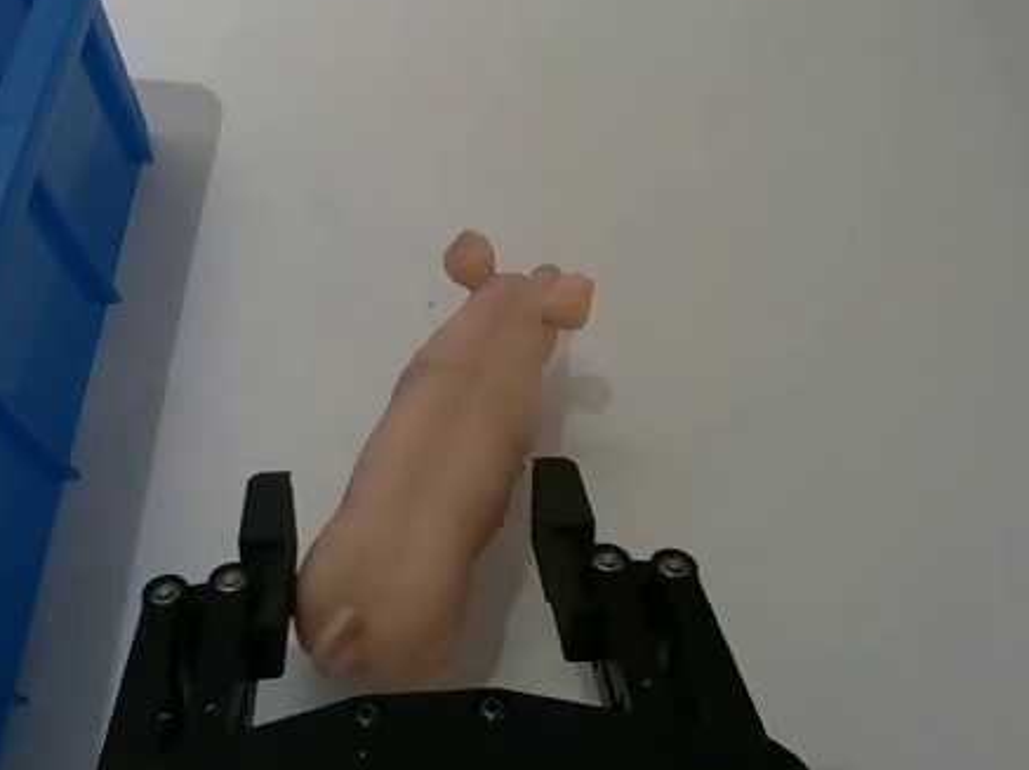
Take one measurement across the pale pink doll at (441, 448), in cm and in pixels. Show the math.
Actual size ~ 8.5 cm
Edge pixels: (350, 677), (512, 273)
Size in pixels = sqrt((512 - 350)**2 + (677 - 273)**2) = 435 px
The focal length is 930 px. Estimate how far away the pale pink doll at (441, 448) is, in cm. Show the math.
Distance = focal length * actual size / size in pixels = 930 * 8.5 / 435 = 18.2 cm
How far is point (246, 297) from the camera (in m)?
0.241
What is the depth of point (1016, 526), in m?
0.198
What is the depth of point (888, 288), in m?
0.232
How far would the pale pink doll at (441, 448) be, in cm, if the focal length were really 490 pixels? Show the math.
Distance = focal length * actual size / size in pixels = 490 * 8.5 / 435 = 9.6 cm
